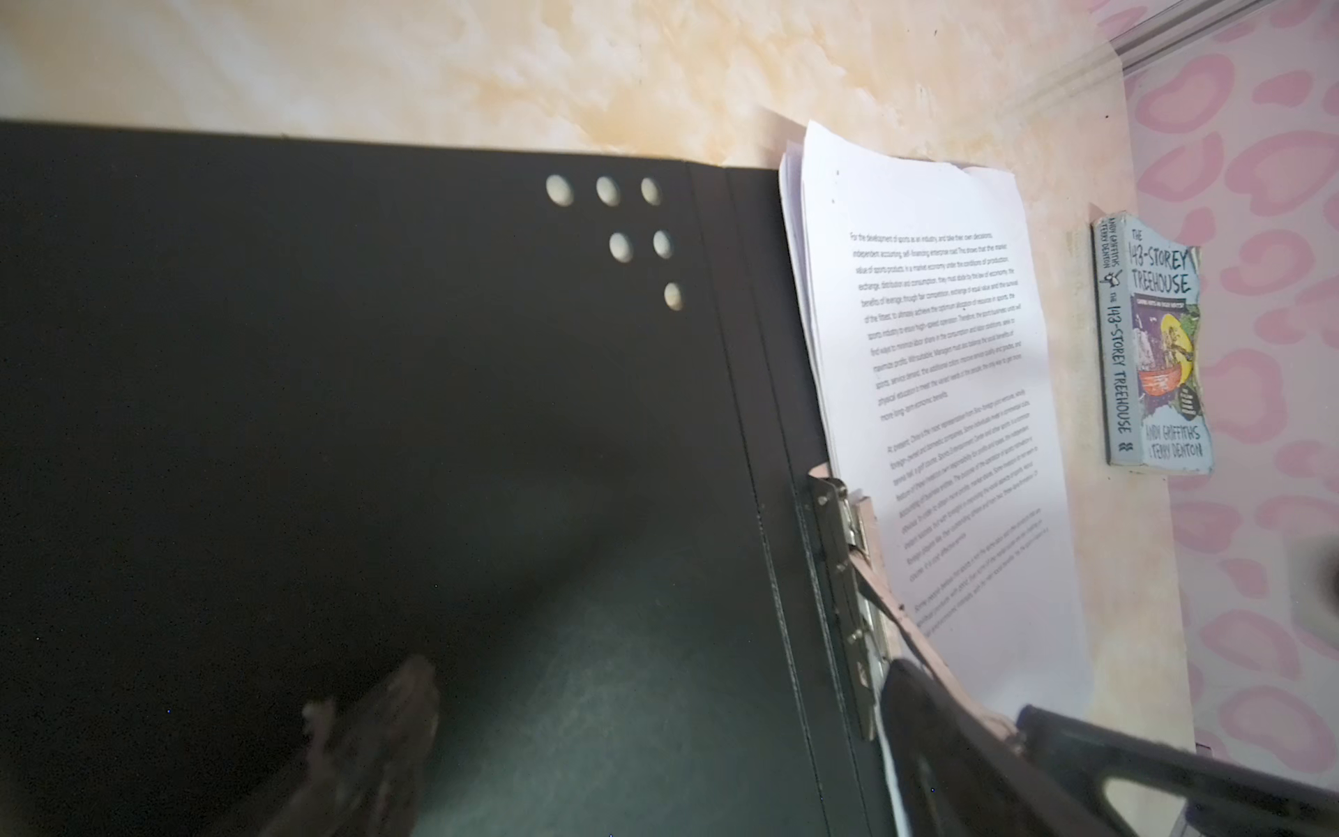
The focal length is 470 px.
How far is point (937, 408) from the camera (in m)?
0.225
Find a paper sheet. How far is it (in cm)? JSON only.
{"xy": [913, 251], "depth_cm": 22.4}
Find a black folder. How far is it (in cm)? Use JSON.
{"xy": [379, 428], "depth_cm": 9.7}
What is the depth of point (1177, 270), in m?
0.421
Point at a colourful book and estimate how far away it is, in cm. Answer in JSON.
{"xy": [1146, 266], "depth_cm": 39.4}
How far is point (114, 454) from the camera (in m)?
0.076
